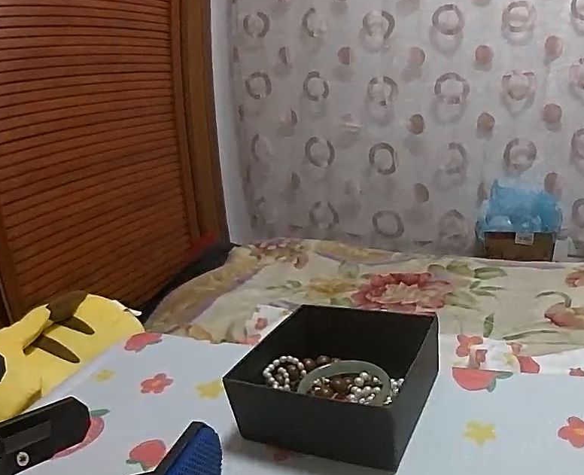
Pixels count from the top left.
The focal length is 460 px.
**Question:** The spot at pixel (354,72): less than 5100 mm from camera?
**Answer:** Yep.

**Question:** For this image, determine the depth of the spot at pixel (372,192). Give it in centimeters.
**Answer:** Around 222.9 cm.

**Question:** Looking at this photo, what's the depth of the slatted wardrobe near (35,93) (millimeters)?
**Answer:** Around 916 mm.

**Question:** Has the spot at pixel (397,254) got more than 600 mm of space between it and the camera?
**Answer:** Yep.

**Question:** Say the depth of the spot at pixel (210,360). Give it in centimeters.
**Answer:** Around 46.8 cm.

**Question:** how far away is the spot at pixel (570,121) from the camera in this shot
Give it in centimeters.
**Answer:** Around 174.5 cm.

